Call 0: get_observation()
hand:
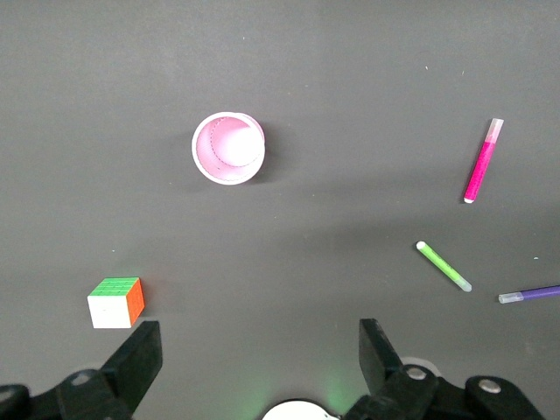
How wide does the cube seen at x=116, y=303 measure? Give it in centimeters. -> ~8.9 centimetres
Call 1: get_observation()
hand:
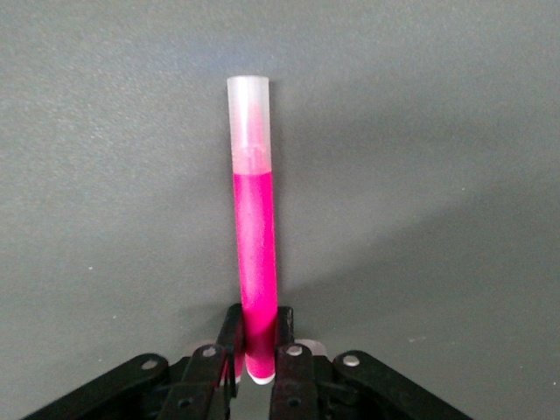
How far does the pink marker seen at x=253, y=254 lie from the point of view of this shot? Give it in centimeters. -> ~13.6 centimetres
